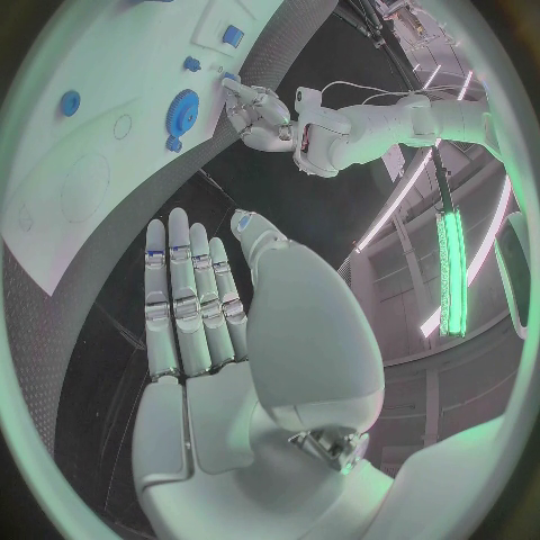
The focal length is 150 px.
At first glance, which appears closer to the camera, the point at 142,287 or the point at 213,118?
the point at 213,118

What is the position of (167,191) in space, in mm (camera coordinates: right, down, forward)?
(-213, -135, 273)

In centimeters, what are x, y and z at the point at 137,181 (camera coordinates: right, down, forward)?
(-18.7, -10.4, 16.2)

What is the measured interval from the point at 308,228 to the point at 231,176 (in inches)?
25.00

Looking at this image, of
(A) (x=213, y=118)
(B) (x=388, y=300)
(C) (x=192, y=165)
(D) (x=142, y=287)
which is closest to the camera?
(A) (x=213, y=118)

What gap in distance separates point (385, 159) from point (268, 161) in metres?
0.851

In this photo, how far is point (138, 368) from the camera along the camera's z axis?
1.679 feet

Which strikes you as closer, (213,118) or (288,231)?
(213,118)

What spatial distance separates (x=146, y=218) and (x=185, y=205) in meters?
0.668

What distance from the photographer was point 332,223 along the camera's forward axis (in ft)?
3.476

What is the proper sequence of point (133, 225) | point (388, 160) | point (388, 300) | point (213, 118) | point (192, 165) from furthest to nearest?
point (388, 300) > point (388, 160) > point (192, 165) > point (213, 118) > point (133, 225)

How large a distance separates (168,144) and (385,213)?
8.845 ft

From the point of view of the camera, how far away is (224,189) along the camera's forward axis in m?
0.981

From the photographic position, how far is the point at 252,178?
0.942 m

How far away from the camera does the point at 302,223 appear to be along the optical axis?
1.076 m

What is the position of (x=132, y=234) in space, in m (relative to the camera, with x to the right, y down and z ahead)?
(-0.245, -0.052, 0.213)

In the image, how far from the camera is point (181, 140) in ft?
0.692

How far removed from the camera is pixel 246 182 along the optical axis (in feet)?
3.141

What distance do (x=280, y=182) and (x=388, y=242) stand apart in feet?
8.767

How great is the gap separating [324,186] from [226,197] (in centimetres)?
68.8

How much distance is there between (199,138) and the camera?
0.269 meters

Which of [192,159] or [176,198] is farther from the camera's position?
[176,198]

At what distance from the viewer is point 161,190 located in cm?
24.7
